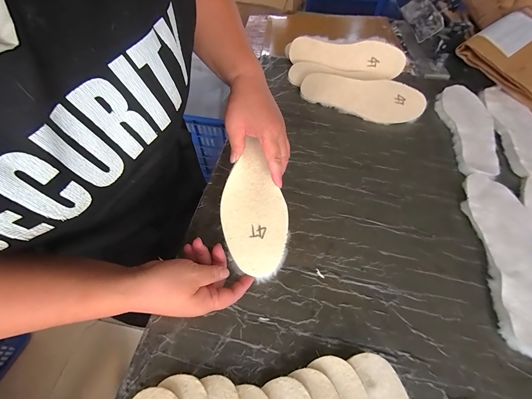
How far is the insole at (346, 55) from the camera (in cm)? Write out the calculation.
Endpoints: (289, 44), (405, 62)
True size ≈ 27.3 cm
Apparent size = √((405 − 289)² + (62 − 44)²) = 117 px
Focal length ≈ 250 px
Depth = focal length × true size ÷ apparent size = 250 × 27.3 ÷ 117 = 58.3 cm
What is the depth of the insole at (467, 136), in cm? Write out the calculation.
Endpoints: (454, 85), (491, 177)
True size ≈ 21.0 cm
Apparent size = √((491 − 454)² + (177 − 85)²) = 99 px
Depth = focal length × true size ÷ apparent size = 250 × 21.0 ÷ 99 = 53.0 cm
